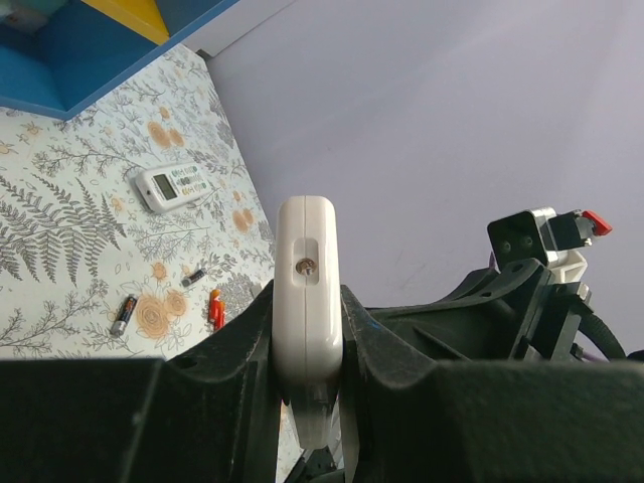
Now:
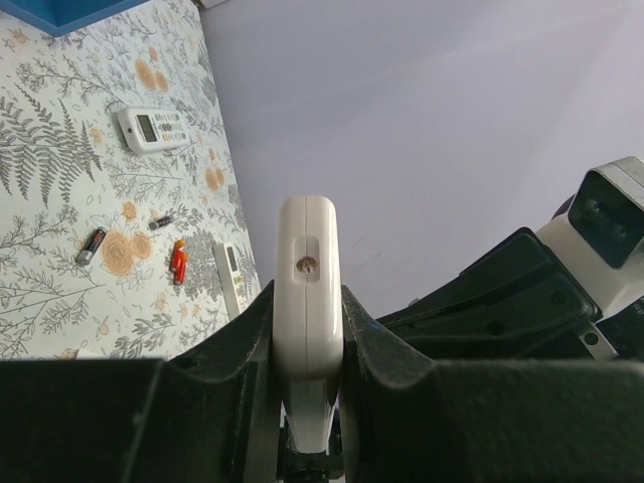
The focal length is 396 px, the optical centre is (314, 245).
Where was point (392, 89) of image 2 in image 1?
[407, 94]
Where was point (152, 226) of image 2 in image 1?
[185, 283]
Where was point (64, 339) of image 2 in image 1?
hidden
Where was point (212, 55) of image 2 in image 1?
[224, 100]
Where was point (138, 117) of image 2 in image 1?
[155, 178]
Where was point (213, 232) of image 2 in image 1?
[249, 274]
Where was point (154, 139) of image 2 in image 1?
[174, 195]
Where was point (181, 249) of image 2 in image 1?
[217, 298]
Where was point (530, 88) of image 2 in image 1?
[555, 62]
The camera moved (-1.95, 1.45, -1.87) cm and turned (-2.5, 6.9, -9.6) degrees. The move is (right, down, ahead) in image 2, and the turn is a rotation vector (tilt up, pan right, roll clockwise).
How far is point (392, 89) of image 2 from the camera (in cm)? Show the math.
Match in image 1: (407, 94)
Lens distortion: small
Without the rotation = (407, 94) rotated by (2.5, -6.9, 9.6) degrees = (384, 92)
Parallax in x = 384 - 392 = -8 px, too small to triangulate
Depth by eye ~ 74.2 cm
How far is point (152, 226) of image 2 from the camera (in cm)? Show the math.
Match in image 1: (185, 283)
Lens distortion: small
Without the rotation = (185, 283) rotated by (2.5, -6.9, 9.6) degrees = (127, 240)
Parallax in x = 127 - 152 = -25 px
Pixels from centre = 127 - 314 = -187 px
Depth = (focal length * move right - pixels from centre * move ahead) / parallax = (396 * (-1.95) - (-187) * (-1.87)) / (-25) = (-772.2 - 349.69) / (-25) = -1121.89 / (-25) = 44.9 cm
